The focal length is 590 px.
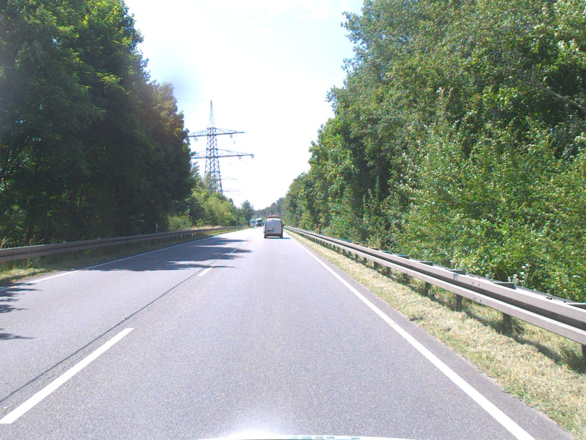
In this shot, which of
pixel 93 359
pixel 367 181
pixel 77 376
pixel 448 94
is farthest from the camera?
pixel 367 181

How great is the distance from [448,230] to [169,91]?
37390 mm

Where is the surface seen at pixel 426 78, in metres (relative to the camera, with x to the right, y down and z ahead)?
(4.35, -4.40, 19.35)

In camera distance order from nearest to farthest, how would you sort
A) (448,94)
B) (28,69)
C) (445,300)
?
(445,300) → (448,94) → (28,69)

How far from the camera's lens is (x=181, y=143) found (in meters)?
48.4

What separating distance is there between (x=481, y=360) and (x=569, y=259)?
4957 millimetres

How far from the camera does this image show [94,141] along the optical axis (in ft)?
94.4

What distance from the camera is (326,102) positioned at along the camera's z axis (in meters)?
33.6

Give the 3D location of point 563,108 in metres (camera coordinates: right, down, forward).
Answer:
(8.31, -3.25, 18.29)

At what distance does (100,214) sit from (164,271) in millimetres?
17097

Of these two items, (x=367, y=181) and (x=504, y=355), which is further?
(x=367, y=181)

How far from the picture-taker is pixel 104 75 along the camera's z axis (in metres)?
24.2

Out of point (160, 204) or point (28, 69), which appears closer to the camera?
point (28, 69)

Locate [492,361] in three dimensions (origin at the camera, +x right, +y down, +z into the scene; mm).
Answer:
(2166, 1470, 6490)

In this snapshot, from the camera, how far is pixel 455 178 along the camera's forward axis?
16.2 meters

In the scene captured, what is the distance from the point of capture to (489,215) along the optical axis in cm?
1452

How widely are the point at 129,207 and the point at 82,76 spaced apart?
16748 millimetres

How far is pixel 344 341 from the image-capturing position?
25.2ft

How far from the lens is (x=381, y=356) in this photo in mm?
6909

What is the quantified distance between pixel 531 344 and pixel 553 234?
5.80m

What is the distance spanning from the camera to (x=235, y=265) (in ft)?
65.9

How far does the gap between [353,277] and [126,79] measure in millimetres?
17629

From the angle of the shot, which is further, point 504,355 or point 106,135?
point 106,135
